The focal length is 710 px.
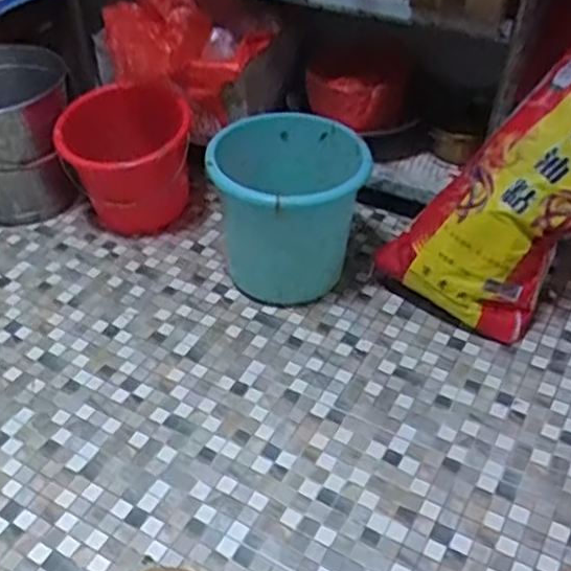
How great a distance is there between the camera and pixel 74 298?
1.442 meters

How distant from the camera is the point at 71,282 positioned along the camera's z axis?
1.474 meters

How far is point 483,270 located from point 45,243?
0.943m

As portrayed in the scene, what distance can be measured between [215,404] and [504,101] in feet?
2.732

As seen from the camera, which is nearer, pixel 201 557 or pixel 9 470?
pixel 201 557

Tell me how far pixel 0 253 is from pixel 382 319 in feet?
2.773

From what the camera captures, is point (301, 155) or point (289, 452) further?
point (301, 155)

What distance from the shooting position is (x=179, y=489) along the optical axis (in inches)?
43.85

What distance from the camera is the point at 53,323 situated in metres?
1.392

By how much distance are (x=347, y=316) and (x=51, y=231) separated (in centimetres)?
72.1

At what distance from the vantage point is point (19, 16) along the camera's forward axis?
6.003 ft

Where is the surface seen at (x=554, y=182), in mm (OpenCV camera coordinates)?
(458, -174, 1233)

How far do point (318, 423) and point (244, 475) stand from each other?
6.27 inches

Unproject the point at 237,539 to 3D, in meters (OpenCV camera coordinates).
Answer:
(-0.072, 0.381, 1.046)

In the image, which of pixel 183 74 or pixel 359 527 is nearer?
pixel 359 527

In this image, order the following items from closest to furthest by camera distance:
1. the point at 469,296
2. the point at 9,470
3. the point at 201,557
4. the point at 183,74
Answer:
the point at 201,557, the point at 9,470, the point at 469,296, the point at 183,74

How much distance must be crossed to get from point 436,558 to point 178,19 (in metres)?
1.161

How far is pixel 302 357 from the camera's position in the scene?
1315 millimetres

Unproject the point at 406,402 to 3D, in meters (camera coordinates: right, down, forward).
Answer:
(0.210, 0.203, 1.230)

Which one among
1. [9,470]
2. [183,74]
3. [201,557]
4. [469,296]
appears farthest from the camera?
[183,74]

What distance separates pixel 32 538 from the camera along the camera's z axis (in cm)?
103.8

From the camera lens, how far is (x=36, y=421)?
121.1 cm

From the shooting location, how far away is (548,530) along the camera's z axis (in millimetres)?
1055
